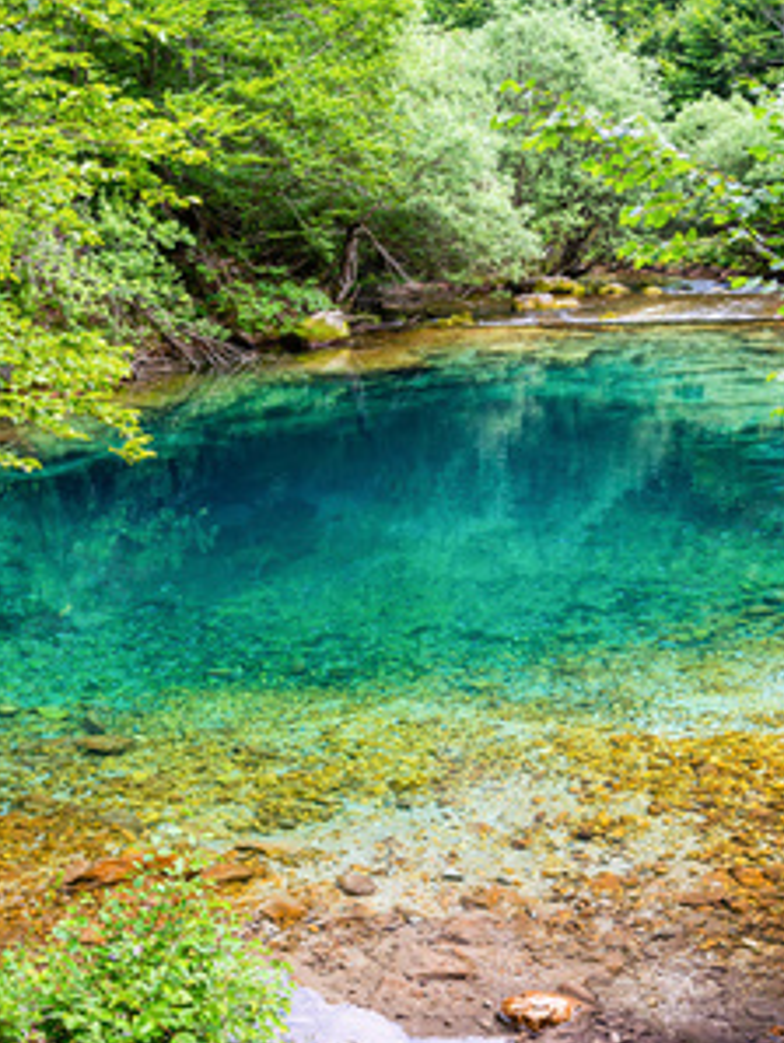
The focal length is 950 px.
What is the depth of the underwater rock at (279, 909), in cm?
602.3
